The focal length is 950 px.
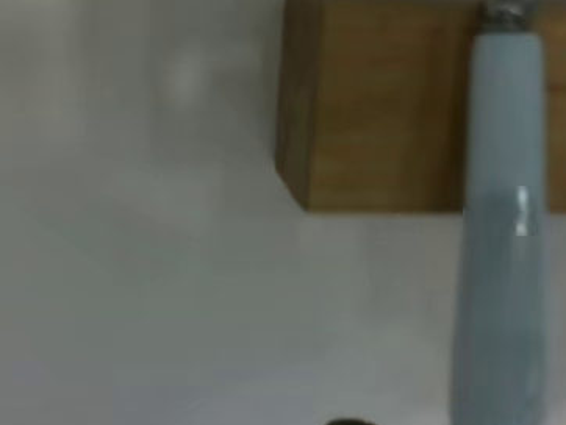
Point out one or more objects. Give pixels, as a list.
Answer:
- blue spoon (501, 252)

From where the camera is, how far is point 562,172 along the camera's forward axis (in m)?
0.155

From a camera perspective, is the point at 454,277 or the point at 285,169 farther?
the point at 454,277

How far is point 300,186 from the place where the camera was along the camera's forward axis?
154 millimetres

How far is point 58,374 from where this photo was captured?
0.183 meters

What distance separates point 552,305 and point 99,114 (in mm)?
96

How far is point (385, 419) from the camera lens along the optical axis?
195mm

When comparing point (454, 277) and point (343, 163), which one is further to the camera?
point (454, 277)

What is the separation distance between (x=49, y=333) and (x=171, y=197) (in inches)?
1.40

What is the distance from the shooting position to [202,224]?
17.9 cm

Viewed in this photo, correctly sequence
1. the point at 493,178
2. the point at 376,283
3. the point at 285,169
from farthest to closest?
the point at 376,283 > the point at 285,169 > the point at 493,178

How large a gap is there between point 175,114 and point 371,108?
41mm

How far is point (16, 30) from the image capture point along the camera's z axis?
0.166 meters

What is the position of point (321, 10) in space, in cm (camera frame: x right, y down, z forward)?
(0.6, -3.0, 14.5)

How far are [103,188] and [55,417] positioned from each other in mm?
48

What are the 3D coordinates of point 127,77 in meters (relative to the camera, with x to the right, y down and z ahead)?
(-0.028, -0.024, 0.170)

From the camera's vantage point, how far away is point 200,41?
0.170m

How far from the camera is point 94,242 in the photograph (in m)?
0.177
